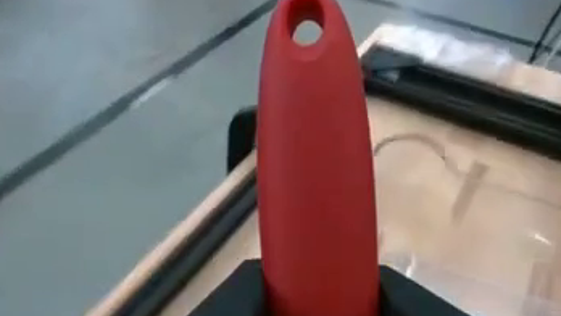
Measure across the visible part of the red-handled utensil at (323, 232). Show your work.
Actual size ≈ 2.0 cm
Edges: (262, 235), (376, 230)
Size in the image = √((376 − 262)² + (235 − 230)²) = 114 px
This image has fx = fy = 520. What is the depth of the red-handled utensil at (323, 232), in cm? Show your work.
Distance = focal length × actual size / size in the image = 520 × 2.0 / 114 = 9.1 cm
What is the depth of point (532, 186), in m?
0.476
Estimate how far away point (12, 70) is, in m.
2.282
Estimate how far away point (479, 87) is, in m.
0.563
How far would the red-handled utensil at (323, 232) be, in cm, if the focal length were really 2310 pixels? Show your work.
Distance = focal length × actual size / size in the image = 2310 × 2.0 / 114 = 40.5 cm
